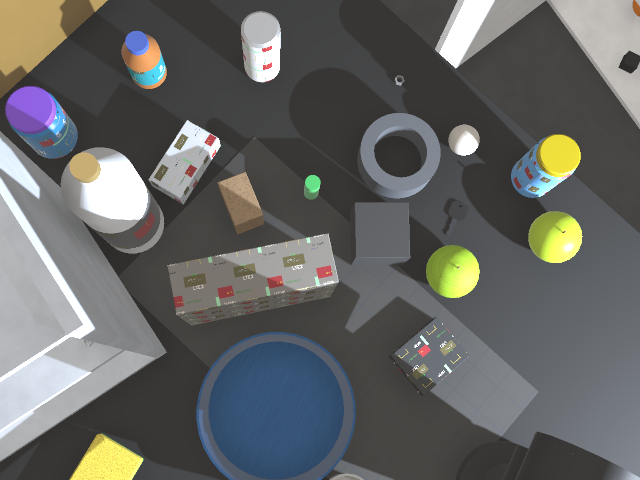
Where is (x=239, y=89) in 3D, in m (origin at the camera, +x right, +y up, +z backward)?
(-0.120, 0.224, -1.233)

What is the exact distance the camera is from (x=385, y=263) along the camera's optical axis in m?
1.179

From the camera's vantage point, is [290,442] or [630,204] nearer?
[290,442]

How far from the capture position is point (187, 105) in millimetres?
1224

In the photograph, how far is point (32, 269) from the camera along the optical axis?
665 millimetres

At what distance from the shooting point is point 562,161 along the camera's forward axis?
1.101 meters

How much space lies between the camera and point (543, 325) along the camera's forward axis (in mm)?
1193

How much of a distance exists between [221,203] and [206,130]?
4.44 inches

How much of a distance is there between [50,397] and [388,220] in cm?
49.7

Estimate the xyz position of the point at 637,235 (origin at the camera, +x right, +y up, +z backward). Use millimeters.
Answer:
(470, 7, -1224)

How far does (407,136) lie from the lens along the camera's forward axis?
1222mm

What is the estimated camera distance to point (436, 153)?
118.1cm

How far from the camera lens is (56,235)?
2.740 ft

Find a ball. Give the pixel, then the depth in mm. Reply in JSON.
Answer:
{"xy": [464, 140], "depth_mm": 1191}

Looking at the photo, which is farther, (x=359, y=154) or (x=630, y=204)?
(x=630, y=204)

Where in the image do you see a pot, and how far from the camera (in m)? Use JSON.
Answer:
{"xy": [276, 409], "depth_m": 1.148}

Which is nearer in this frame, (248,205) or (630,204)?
(248,205)

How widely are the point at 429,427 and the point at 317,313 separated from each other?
223 millimetres

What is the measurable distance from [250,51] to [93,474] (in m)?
0.607
